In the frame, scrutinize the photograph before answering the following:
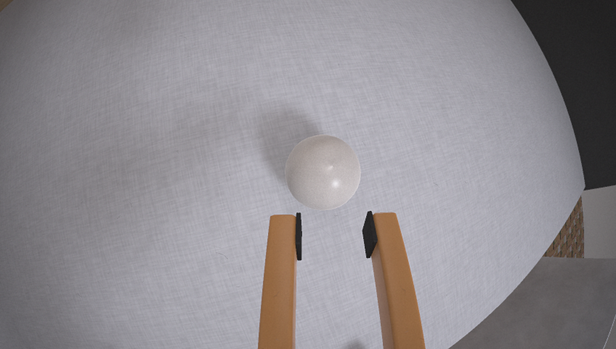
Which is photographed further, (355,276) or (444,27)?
(444,27)

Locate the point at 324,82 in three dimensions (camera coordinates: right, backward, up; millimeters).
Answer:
(16, -225, 90)

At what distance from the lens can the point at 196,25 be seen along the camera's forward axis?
20.8 cm

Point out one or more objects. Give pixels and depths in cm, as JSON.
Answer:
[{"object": "ball", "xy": [322, 172], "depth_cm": 15.2}]

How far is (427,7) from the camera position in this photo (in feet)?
0.957

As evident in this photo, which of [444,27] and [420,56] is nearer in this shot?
[420,56]

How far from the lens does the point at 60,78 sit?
163 mm

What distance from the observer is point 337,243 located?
0.666 ft

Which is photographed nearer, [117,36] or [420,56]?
[117,36]

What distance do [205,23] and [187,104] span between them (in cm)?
10.2

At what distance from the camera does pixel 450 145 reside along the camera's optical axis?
0.248 m

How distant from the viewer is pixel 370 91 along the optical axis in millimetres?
235

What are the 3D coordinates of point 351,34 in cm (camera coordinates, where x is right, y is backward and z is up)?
(5.0, -24.4, 16.2)

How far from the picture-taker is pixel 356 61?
0.781ft

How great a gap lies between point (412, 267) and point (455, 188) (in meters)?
0.104

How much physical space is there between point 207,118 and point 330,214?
0.137m

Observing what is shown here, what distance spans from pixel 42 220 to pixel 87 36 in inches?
8.95

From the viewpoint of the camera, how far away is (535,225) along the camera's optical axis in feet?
0.901
